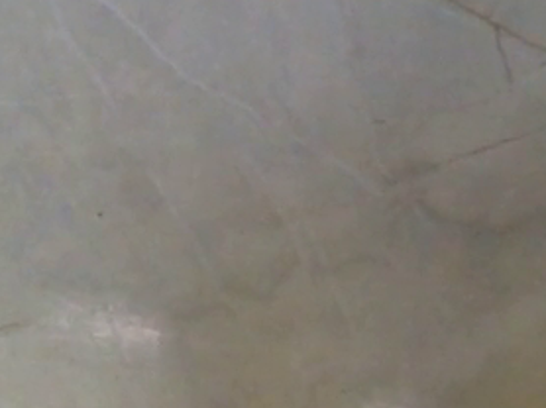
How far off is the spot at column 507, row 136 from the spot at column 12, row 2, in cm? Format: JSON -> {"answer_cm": 5.2}
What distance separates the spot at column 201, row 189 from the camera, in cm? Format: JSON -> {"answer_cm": 8.3}
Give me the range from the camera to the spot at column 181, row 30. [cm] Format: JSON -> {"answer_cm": 7.8}
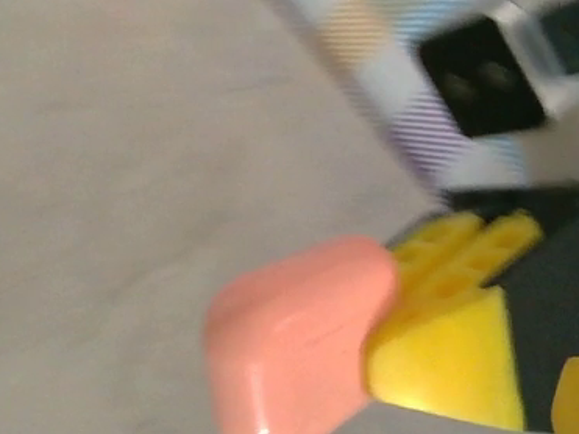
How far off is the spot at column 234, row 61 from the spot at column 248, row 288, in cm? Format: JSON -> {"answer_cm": 55.6}
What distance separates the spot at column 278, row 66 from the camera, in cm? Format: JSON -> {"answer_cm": 71.3}
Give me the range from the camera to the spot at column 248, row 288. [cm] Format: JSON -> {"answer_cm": 14.0}
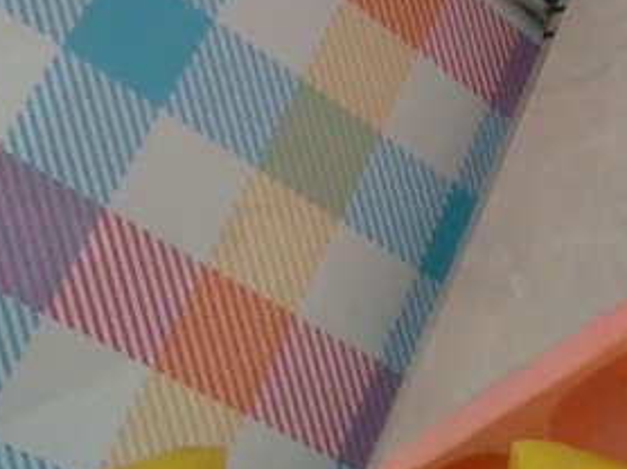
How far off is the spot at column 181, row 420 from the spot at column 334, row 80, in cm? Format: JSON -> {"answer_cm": 30.2}
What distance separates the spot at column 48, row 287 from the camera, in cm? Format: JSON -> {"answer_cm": 64.1}
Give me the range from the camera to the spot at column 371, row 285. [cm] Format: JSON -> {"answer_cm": 75.8}
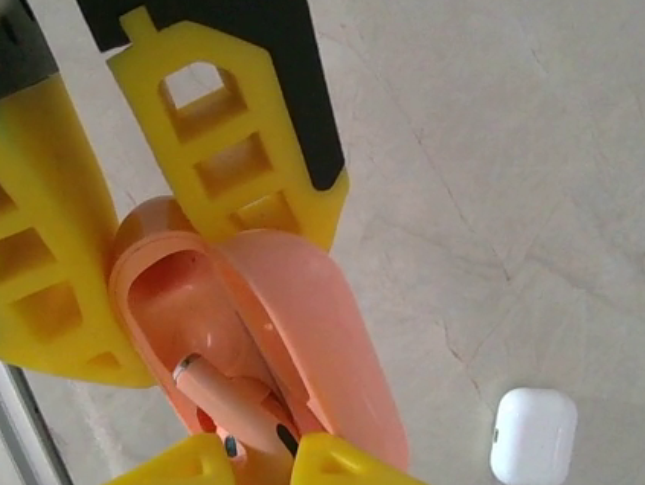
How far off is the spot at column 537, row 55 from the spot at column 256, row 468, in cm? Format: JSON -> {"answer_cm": 32.4}
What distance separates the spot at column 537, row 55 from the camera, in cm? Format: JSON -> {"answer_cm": 34.9}
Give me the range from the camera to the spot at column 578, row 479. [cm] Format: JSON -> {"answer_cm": 38.8}
